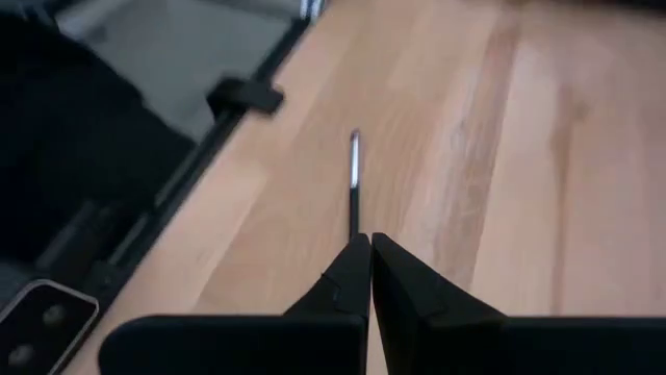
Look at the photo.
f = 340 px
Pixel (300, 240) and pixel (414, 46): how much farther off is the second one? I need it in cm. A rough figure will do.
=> Close to 9 centimetres.
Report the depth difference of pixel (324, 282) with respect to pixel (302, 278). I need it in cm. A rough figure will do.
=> I'd say -12 centimetres.
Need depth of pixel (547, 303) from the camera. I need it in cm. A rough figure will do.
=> Roughly 18 centimetres from the viewpoint.
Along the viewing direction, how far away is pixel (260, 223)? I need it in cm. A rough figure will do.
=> 21 centimetres from the camera.
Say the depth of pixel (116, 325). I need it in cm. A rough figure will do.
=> Depth: 18 centimetres.
